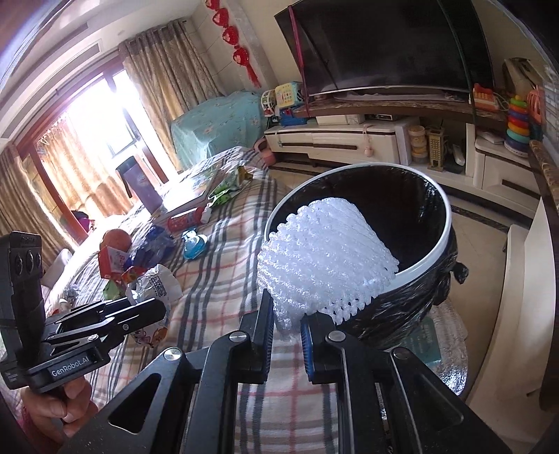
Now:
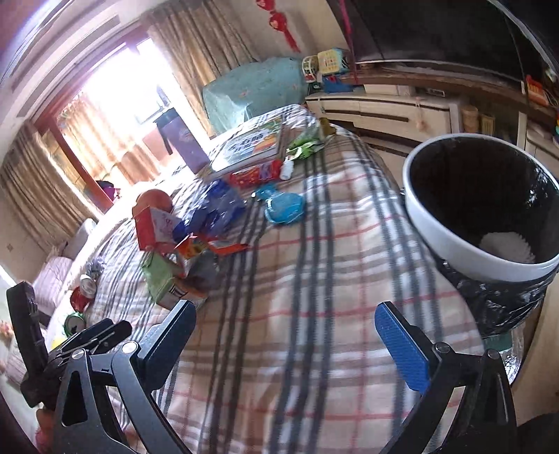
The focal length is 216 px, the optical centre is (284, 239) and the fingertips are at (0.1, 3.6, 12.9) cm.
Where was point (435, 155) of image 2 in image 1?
[319, 191]
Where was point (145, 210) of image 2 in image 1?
[105, 248]
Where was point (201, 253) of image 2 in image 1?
[136, 280]
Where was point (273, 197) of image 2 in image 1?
[189, 239]
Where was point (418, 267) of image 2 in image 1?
[258, 288]
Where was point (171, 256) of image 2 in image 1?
[119, 282]
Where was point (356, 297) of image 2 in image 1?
[219, 309]
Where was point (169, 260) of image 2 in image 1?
[119, 285]
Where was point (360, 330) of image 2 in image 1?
[219, 331]
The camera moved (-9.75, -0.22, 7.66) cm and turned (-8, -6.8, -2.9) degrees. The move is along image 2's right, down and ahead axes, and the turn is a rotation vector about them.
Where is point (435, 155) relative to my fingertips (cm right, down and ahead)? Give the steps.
Same point in image 1: (319, 191)
Lens distortion: too large to triangulate
Depth by eye ≈ 19.8 cm
Right of the camera ≈ 18.3 cm
Down from the camera ≈ -10.1 cm
Offset = (right, down, depth) - fingertips = (18.3, -10.1, 19.8) - (0.1, 3.6, 12.9) = (18.2, -13.7, 6.9) cm
Between the fingers? no
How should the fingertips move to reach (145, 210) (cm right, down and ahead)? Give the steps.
Same point in image 1: (105, 248)
Lens distortion: too large to triangulate
Depth by eye ≈ 22.4 cm
Right of the camera ≈ -17.0 cm
Down from the camera ≈ -3.7 cm
Offset = (right, down, depth) - fingertips = (-17.0, -3.7, 22.4) - (0.1, 3.6, 12.9) = (-17.1, -7.3, 9.5) cm
Between the fingers? no
